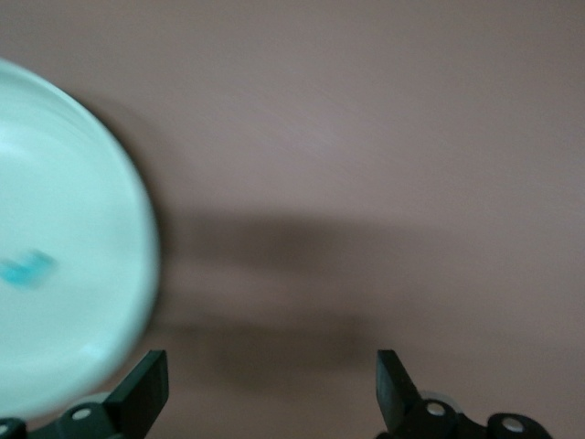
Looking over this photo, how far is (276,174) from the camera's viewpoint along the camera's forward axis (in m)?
0.215

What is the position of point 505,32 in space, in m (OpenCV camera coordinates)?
(0.126, -0.115, 0.211)

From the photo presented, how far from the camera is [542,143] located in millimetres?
218

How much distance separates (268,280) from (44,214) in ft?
0.453

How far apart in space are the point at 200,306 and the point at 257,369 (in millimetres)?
55

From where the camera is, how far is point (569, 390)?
9.25 inches

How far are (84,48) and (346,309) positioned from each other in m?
0.222

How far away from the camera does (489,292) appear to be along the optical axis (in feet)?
0.744

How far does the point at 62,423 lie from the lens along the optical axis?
0.325 feet

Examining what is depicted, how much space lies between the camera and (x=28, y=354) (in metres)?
0.215

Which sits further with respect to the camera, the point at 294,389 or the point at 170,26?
the point at 294,389

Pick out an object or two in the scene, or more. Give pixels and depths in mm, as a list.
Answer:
- green plate [83,183]: 204 mm
- blurred teal letter [26,269]: 210 mm

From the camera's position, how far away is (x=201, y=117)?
0.210 m

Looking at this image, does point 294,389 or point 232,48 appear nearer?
point 232,48

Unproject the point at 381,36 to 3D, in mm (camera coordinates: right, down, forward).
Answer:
(51, -111, 209)

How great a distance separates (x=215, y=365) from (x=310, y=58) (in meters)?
0.198

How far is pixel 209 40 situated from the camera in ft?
0.677
